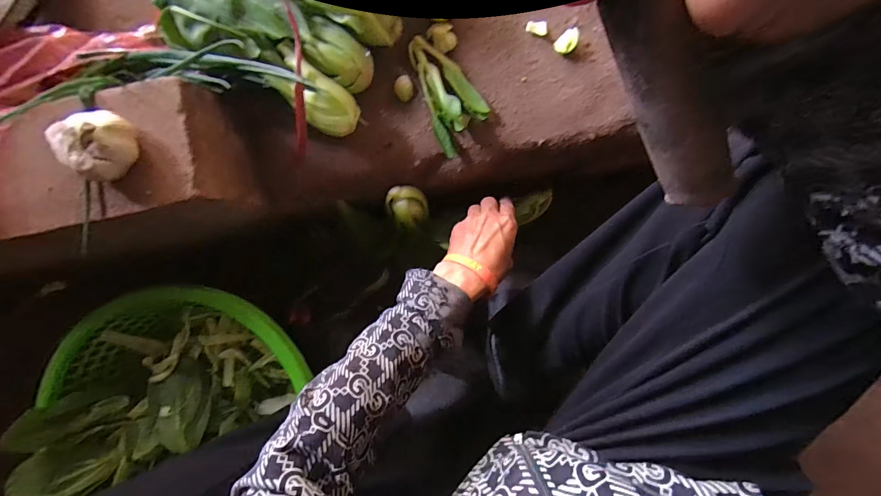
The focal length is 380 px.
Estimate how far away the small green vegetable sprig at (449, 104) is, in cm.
41.6
